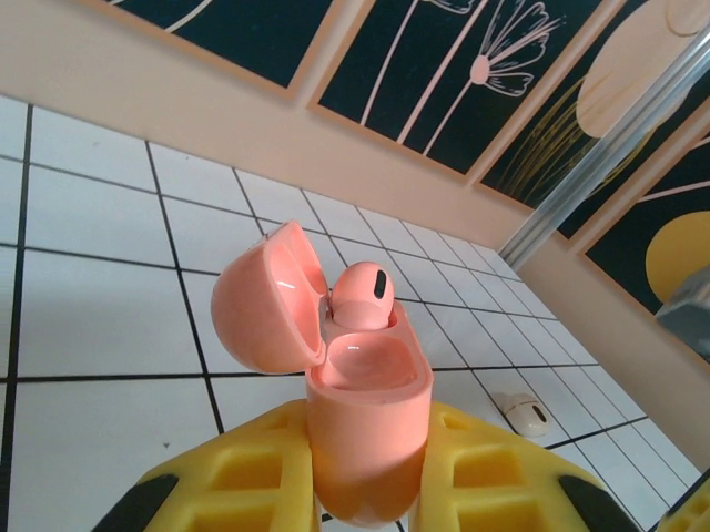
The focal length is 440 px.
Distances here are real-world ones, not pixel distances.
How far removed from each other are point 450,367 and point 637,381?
490 mm

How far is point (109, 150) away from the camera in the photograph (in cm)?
40.8

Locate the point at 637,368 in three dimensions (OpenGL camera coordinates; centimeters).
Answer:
(49.1, -17.3, -75.0)

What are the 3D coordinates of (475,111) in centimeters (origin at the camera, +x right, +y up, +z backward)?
(17.8, 22.8, -63.4)

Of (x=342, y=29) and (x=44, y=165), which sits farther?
(x=342, y=29)

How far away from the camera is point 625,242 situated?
796 mm

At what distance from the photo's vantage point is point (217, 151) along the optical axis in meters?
0.505

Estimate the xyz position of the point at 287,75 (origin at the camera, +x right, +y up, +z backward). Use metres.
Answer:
(-0.071, 0.212, -0.480)

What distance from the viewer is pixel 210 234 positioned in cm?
39.8

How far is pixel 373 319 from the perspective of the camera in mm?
93

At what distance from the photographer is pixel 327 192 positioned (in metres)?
0.618

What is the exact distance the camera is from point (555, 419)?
0.497 meters

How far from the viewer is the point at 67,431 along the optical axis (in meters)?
0.209

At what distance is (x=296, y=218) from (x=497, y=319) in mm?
326

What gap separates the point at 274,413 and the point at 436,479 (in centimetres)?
3.2

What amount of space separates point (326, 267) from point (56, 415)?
0.955 feet

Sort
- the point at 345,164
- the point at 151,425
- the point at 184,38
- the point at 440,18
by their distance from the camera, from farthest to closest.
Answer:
the point at 345,164 → the point at 440,18 → the point at 184,38 → the point at 151,425

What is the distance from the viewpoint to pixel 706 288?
6.00 inches

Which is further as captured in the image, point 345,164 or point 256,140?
point 345,164

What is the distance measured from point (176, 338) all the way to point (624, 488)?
0.482 metres

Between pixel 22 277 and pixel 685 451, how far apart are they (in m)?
0.884

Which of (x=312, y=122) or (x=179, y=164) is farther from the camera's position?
(x=312, y=122)

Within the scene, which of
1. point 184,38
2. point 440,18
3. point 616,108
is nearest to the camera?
point 184,38
